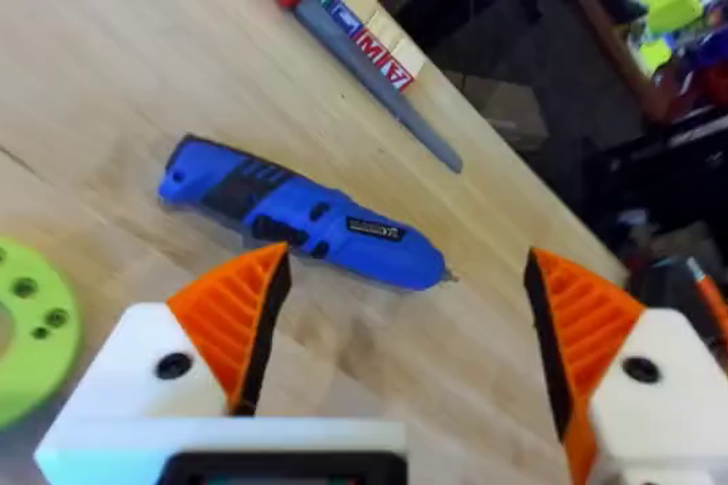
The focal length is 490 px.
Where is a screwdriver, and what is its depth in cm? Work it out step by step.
Pixel: (297, 214)
Endpoints: (166, 164), (448, 268)
Apparent size = √((448 − 166)² + (268 − 164)²) = 301 px
Real size ≈ 20.1 cm
Depth = focal length × real size / apparent size = 490 × 20.1 / 301 = 32.7 cm
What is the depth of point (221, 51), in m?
0.34
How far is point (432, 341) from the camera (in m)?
0.39
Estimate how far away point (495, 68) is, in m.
2.30
